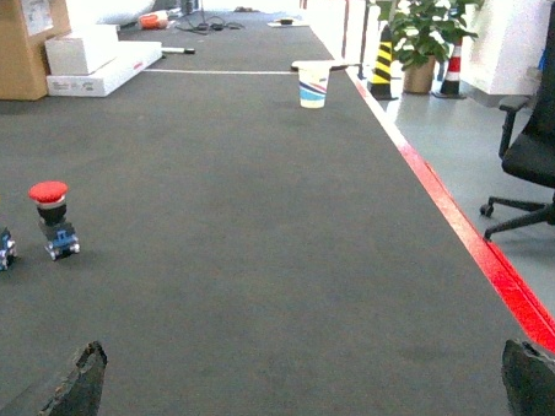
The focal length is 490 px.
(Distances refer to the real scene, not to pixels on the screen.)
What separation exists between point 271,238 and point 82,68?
0.80 metres

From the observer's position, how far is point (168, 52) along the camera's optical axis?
5.548 ft

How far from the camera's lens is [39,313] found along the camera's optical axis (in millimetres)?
441

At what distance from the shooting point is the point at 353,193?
2.375ft

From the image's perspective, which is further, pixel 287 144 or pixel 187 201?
pixel 287 144

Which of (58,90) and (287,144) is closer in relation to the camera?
(287,144)

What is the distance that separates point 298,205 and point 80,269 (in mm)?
301

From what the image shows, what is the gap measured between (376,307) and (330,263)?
8.9cm

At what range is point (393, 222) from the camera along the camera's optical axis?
64.5 centimetres

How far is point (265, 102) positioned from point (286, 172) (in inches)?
15.81

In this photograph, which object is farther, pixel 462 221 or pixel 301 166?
pixel 301 166

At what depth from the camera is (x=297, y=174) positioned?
78.1 centimetres

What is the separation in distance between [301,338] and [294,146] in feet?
1.71

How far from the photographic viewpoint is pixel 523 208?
2327mm

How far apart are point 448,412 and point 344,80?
1.12 m

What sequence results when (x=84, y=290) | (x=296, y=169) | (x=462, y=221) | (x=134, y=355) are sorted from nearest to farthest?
(x=134, y=355) < (x=84, y=290) < (x=462, y=221) < (x=296, y=169)

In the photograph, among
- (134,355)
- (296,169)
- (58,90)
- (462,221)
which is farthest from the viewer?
(58,90)

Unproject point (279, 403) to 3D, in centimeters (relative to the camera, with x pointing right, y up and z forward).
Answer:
(0.1, -14.6, 35.8)

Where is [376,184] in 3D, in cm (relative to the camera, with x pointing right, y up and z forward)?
(14.8, 3.4, 75.6)

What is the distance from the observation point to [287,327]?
43.9cm

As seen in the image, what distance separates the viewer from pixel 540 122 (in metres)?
2.17

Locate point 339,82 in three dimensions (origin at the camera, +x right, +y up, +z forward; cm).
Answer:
(16.0, 32.5, 133.0)

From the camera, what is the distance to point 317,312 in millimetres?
461
